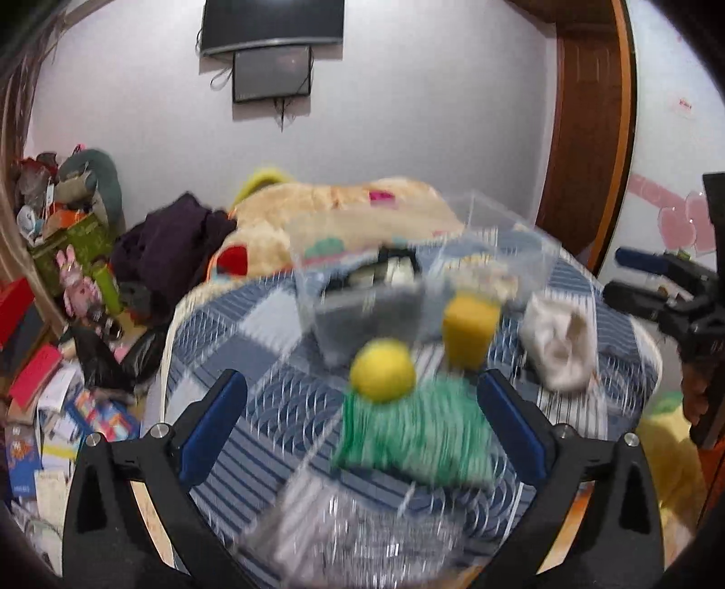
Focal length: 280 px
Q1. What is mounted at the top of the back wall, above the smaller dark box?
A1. It is a flat black screen that looks like a television.

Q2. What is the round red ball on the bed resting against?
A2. The ball is yellow, not red; it's against the green striped cloth.

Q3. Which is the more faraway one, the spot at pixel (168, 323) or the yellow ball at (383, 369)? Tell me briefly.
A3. The spot at pixel (168, 323) is the more distant one.

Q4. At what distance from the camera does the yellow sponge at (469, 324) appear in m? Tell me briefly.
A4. Roughly 0.182 m.

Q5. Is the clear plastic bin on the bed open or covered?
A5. Open, with no lid on.

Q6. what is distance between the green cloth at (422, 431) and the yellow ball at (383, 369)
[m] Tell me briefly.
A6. Best guess: 0.048 m.

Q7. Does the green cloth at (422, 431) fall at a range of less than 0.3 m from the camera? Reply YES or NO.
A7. YES

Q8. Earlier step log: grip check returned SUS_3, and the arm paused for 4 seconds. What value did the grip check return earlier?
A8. SUS_3

